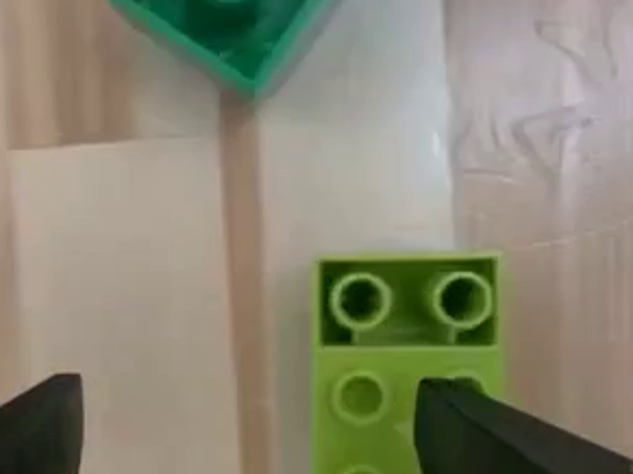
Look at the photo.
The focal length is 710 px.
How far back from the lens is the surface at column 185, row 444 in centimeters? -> It's about 14 cm away.
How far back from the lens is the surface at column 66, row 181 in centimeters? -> Somewhere near 14 cm.
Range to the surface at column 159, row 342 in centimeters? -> Roughly 14 cm from the viewpoint.
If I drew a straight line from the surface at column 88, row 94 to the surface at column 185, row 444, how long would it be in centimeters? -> Around 7 cm.
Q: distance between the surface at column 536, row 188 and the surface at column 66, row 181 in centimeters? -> Estimated: 9 cm.
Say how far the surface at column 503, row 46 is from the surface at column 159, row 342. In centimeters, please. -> 9 cm
